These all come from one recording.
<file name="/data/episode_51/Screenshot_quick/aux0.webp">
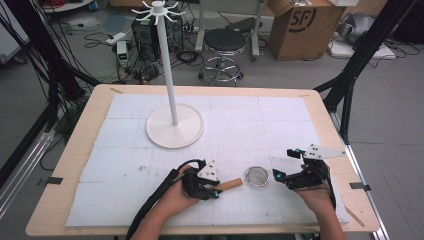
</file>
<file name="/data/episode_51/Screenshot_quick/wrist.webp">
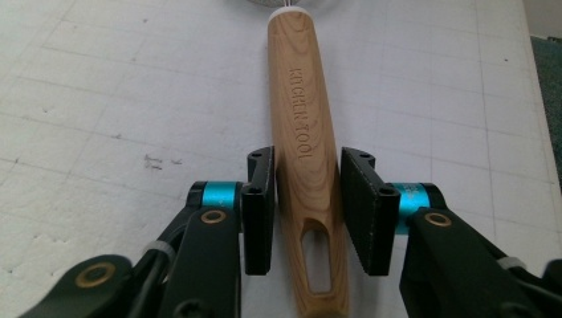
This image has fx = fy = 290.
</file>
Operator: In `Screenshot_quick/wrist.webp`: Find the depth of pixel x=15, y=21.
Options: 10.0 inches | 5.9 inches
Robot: 5.9 inches
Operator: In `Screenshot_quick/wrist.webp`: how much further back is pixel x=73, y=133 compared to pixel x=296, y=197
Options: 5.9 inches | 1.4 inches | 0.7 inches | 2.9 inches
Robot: 1.4 inches
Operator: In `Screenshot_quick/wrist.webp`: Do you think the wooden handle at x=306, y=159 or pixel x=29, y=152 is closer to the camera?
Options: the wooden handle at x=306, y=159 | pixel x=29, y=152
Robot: the wooden handle at x=306, y=159
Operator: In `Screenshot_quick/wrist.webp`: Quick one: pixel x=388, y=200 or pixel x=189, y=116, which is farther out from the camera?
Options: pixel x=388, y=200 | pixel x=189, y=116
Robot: pixel x=189, y=116
